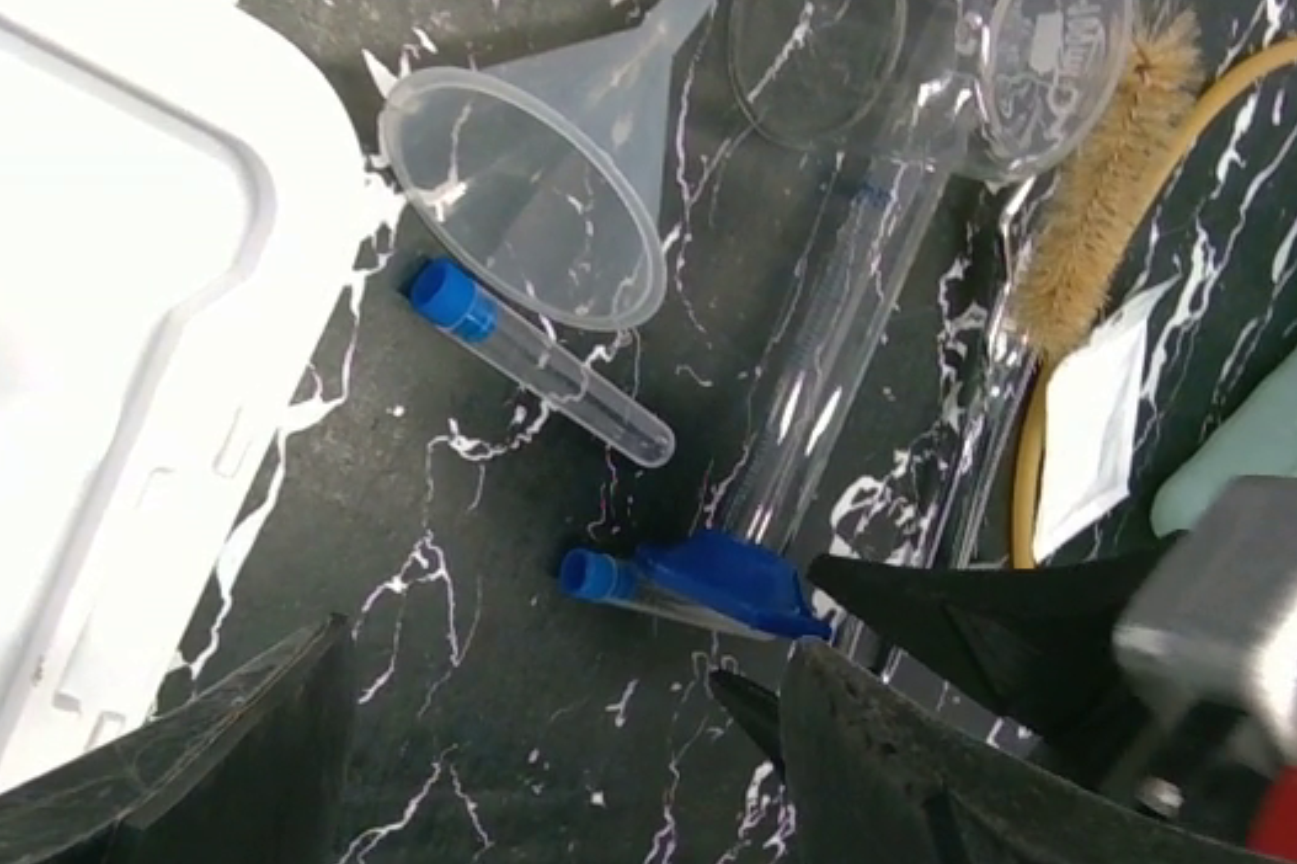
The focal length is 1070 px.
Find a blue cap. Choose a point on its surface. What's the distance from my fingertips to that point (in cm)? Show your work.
Where the fingertips would meet: pixel (559, 646), depth ~ 14.9 cm
Blue cap: pixel (446, 299), depth ~ 22.6 cm
Forward = object depth - fingertip depth = 22.6 - 14.9 = 7.7 cm
Right of the fingertips ~ -2.5 cm
Down from the fingertips ~ -6.5 cm
Straight-line distance = sqrt(forward**2 + right**2 + down**2) = sqrt(7.7**2 + (-2.5)**2 + (-6.5)**2) = 10.4 cm
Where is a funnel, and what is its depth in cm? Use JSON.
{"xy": [527, 141], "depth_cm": 23.2}
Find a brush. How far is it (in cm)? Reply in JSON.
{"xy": [1150, 126], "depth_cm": 28.3}
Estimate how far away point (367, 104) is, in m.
0.212
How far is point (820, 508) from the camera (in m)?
0.331
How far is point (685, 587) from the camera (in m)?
0.271
